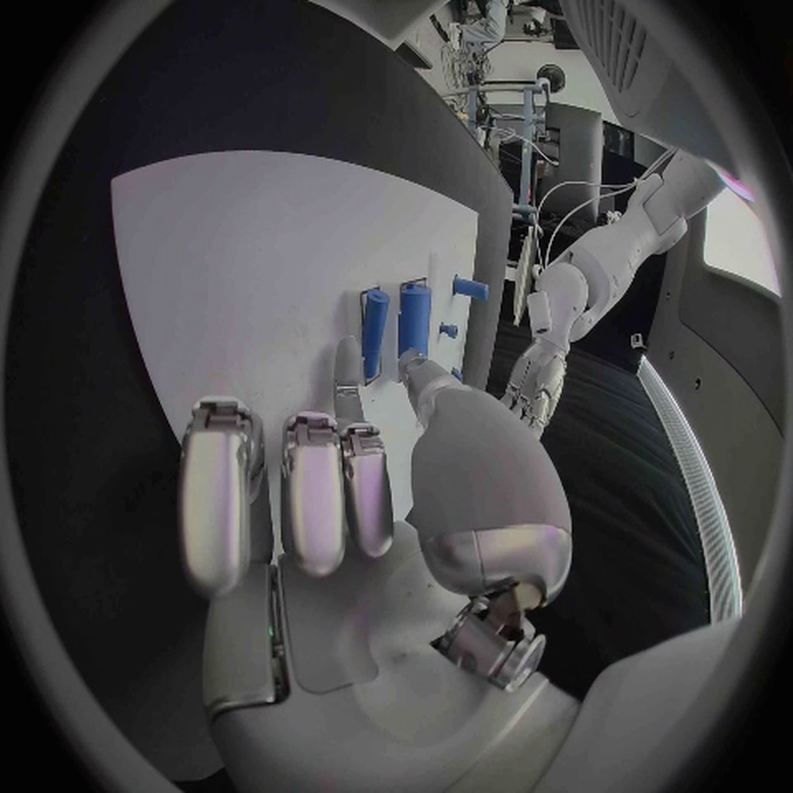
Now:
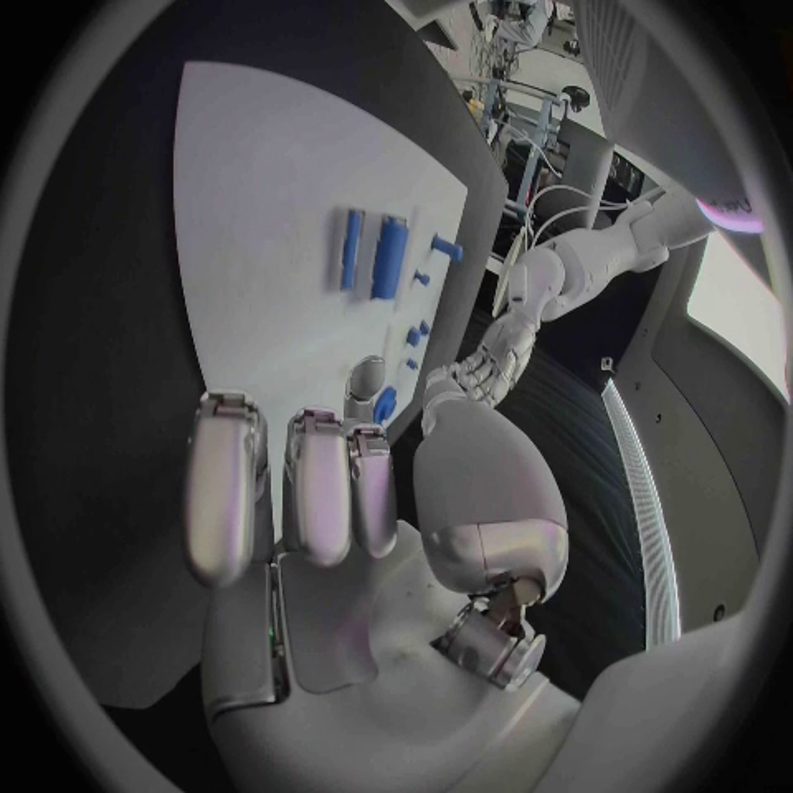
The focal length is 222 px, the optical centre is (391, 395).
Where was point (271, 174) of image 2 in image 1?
[258, 281]
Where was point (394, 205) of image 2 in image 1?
[407, 262]
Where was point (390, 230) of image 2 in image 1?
[411, 298]
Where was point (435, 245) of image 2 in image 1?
[456, 289]
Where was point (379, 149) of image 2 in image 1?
[381, 205]
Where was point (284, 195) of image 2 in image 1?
[280, 301]
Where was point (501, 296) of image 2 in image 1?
[520, 303]
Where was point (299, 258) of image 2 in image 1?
[312, 364]
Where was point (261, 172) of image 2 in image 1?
[245, 283]
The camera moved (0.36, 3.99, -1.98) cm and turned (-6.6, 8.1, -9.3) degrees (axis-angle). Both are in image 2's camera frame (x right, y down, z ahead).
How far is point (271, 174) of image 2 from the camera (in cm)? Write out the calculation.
Same point in image 1: (258, 281)
Lens distortion: too large to triangulate
Depth ≈ 9.3 cm
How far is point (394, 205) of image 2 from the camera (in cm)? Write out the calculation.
Same point in image 1: (407, 262)
Lens distortion: too large to triangulate
Depth ≈ 18.8 cm
